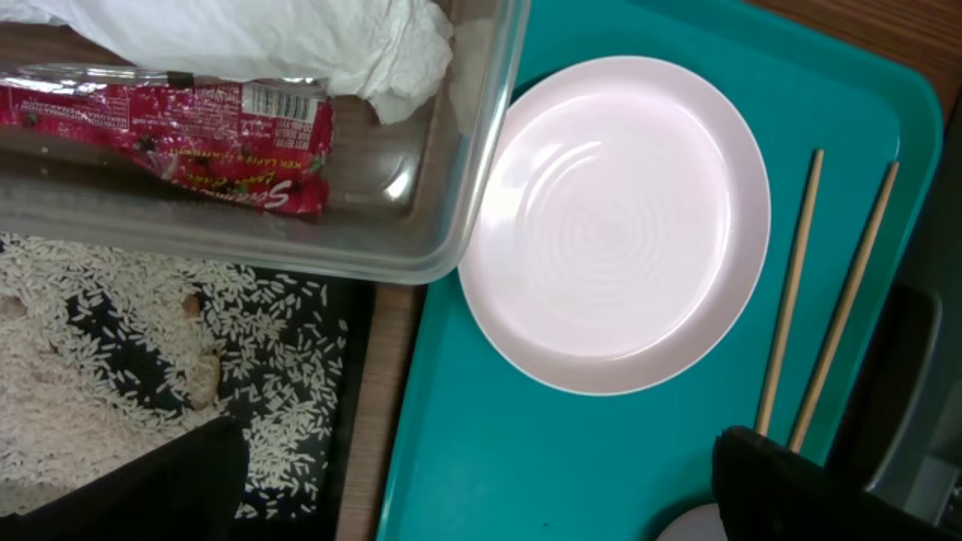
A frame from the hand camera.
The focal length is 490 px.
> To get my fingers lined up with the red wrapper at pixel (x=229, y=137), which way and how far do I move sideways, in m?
For the red wrapper at pixel (x=229, y=137): 0.117 meters left.
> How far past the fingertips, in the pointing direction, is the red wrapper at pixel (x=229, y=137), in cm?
15.8 centimeters in the pointing direction.
